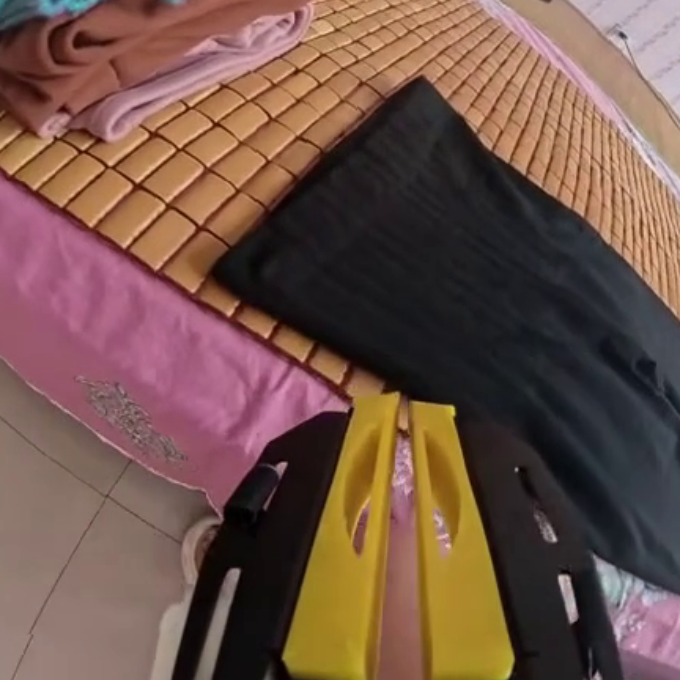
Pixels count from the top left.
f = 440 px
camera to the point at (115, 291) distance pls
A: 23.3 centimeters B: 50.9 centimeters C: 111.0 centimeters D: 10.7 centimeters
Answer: A
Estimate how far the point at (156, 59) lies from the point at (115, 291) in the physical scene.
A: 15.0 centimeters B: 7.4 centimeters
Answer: A
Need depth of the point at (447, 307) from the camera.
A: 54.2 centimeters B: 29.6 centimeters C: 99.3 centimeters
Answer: B
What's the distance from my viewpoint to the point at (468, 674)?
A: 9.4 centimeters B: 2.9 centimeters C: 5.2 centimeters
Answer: C
